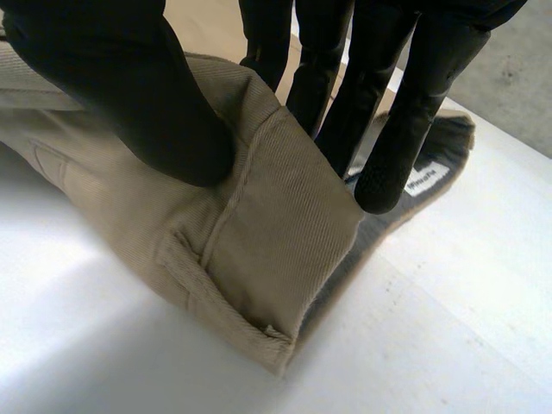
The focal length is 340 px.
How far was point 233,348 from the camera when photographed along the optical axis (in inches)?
5.17

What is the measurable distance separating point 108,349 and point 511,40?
0.696 m

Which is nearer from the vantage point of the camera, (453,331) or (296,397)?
(296,397)

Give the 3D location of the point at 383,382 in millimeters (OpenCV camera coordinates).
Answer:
(45, 73, 139)

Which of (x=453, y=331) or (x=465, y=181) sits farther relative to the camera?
(x=465, y=181)

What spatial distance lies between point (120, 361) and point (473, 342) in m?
0.166

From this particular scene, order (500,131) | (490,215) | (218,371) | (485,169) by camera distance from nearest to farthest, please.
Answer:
(218,371) → (490,215) → (485,169) → (500,131)

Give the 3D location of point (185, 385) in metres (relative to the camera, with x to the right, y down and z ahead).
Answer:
(-0.031, 0.063, 0.118)

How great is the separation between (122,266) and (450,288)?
0.178 meters

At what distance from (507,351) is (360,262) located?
0.288ft

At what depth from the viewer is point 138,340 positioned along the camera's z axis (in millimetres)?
123

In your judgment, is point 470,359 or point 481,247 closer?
point 470,359

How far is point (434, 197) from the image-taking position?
27.1 centimetres

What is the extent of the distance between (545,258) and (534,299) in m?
0.070

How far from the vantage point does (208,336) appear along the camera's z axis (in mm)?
132

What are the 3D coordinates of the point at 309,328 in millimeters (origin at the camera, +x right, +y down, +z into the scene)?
(16, 54, 148)

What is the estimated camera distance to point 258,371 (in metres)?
0.128

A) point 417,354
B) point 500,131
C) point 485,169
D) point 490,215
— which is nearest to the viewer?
point 417,354

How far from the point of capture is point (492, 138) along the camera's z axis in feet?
1.691

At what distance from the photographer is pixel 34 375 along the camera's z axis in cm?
10.6

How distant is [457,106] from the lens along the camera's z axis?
0.610m

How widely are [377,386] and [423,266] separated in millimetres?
92

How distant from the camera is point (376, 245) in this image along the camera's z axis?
0.668 feet
